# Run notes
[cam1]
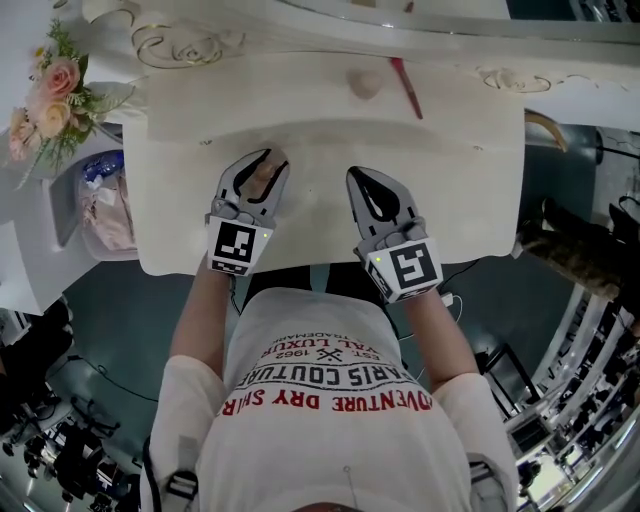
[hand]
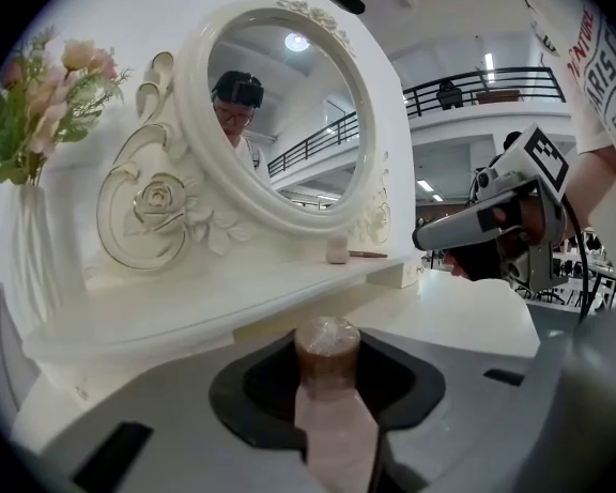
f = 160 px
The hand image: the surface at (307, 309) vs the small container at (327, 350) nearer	the small container at (327, 350)
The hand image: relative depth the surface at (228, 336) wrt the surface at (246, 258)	-131 millimetres
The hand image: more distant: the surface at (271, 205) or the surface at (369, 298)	the surface at (369, 298)
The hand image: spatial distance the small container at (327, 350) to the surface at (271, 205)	218 millimetres
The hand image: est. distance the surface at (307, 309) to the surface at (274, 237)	151 millimetres
